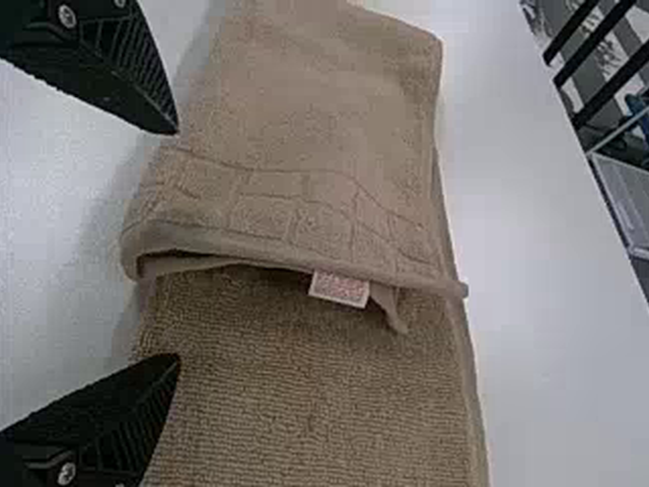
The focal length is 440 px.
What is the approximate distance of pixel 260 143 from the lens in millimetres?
256

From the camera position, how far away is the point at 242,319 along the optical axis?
8.22 inches

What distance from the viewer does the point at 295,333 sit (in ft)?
0.70

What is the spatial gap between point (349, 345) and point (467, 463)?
3.08 inches

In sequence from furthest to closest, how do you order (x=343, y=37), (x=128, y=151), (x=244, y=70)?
(x=343, y=37) > (x=244, y=70) > (x=128, y=151)

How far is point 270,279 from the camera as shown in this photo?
0.22 meters

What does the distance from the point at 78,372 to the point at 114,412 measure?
2.23 inches

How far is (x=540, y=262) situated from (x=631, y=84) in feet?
9.79

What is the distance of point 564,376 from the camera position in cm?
25.8

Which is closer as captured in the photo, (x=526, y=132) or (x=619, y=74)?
(x=526, y=132)

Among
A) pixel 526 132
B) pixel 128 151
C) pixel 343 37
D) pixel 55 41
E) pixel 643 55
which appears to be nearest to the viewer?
pixel 55 41

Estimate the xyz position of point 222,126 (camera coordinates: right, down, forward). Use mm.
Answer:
(-58, -67, 256)

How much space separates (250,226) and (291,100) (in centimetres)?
11.8

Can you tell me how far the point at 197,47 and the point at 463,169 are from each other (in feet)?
0.70

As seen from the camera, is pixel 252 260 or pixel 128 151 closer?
pixel 252 260

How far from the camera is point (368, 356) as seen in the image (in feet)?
0.71

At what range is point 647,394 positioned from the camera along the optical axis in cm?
27.0

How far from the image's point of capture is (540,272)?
301 mm

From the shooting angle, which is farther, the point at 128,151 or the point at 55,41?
the point at 128,151

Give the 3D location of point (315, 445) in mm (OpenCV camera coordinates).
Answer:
(-4, 86, 189)

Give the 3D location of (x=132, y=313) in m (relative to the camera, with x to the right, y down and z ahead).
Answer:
(-0.086, 0.031, 0.203)

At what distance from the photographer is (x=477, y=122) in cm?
38.0

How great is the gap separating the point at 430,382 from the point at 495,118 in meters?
0.27
